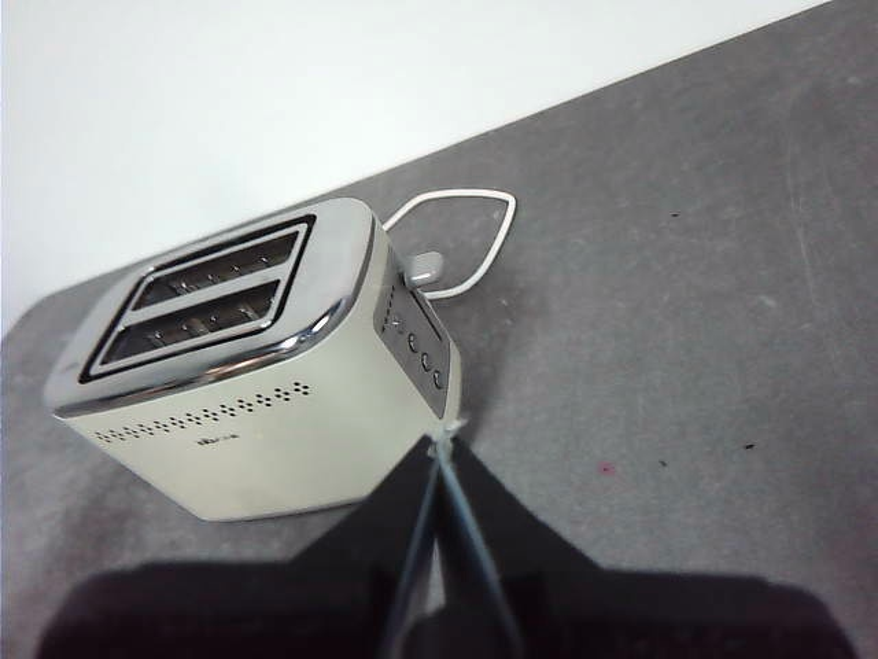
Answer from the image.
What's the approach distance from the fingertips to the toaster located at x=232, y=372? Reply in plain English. 21.2 centimeters ahead.
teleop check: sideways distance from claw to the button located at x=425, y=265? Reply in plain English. 1.6 centimeters to the left to line up with the button located at x=425, y=265.
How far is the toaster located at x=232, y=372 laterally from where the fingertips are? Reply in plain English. Roughly 12.6 centimeters to the left for the toaster located at x=232, y=372.
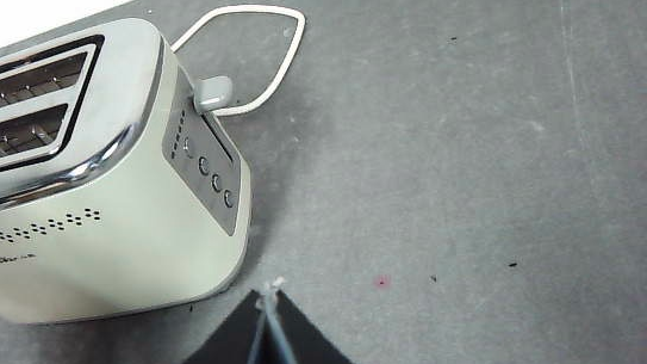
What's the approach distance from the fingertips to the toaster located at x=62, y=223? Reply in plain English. 19.2 centimeters ahead.
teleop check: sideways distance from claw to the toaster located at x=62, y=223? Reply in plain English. 13.2 centimeters to the left to line up with the toaster located at x=62, y=223.
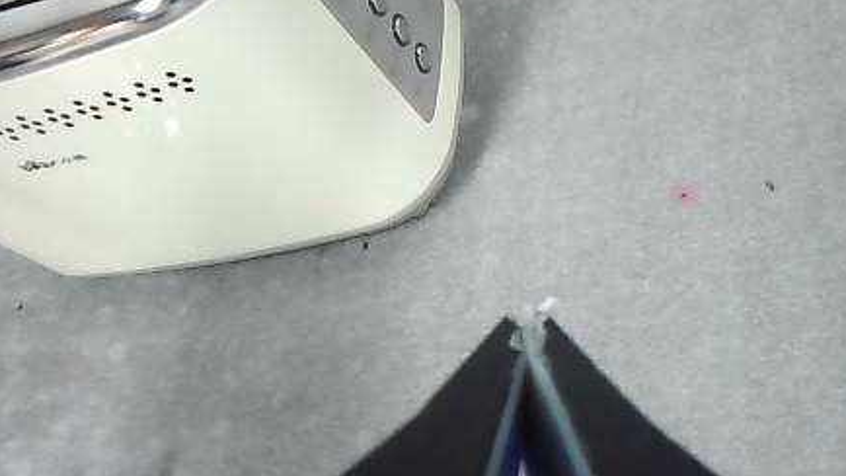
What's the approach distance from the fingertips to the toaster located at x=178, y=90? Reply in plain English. 18.6 centimeters ahead.
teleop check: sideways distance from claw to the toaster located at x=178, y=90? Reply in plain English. 12.8 centimeters to the left to line up with the toaster located at x=178, y=90.
